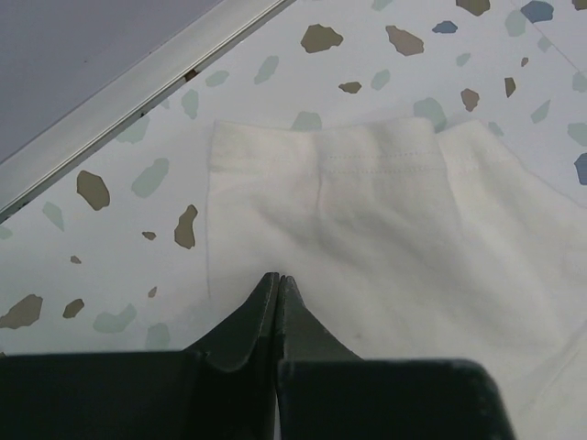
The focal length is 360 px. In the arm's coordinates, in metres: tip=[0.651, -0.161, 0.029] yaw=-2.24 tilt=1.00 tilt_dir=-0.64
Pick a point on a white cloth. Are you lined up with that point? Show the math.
White cloth: at (420, 242)
Spot straight below the gripper: (281, 281)
Offset right in the image ≈ 0.060 m
Offset up in the image ≈ 0.017 m
Image right, in the arm's axes = (cos(yaw), sin(yaw)) = (cos(-2.24), sin(-2.24)) = (-0.620, -0.784)
Image up, in the arm's axes = (-sin(yaw), cos(yaw)) = (0.784, -0.620)
Move = offset right · image right + offset up · image up = 0.060 · (-0.620, -0.784) + 0.017 · (0.784, -0.620) = (-0.024, -0.058) m
Target = tip + move = (0.651, -0.161) + (-0.024, -0.058) = (0.627, -0.219) m
Length of the move = √((-0.024)² + (-0.058)²) = 0.063 m
Lined up (within 0.02 m)? 0.063 ≥ 0.02, so no
